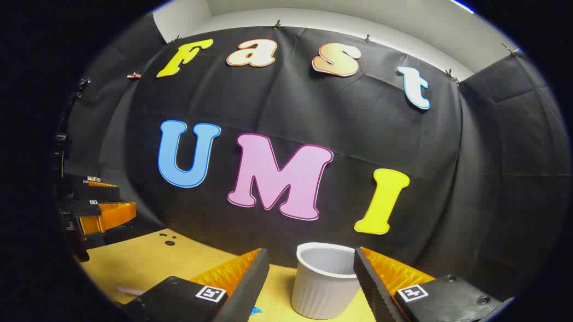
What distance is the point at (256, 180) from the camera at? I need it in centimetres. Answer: 64.7
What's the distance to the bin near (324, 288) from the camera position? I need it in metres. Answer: 0.287
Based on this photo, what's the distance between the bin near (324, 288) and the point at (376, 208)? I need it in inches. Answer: 16.9
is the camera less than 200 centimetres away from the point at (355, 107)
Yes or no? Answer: Yes
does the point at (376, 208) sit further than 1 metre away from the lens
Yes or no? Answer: No
